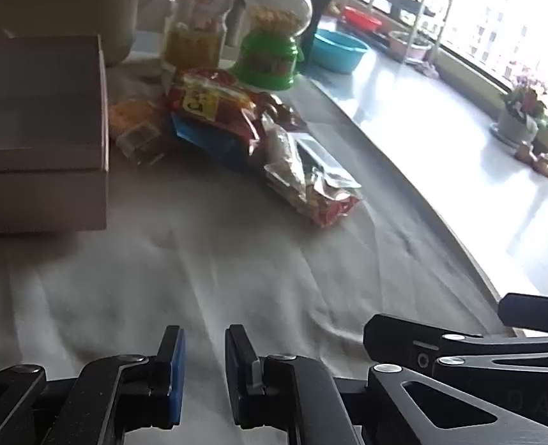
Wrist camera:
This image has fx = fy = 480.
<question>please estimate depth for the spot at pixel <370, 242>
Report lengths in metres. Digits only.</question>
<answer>0.423</answer>
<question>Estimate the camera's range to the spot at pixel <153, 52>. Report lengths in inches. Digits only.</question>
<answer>25.0</answer>
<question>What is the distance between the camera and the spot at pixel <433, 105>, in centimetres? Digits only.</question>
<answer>270.7</answer>
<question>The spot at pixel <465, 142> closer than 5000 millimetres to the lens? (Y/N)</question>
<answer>Y</answer>
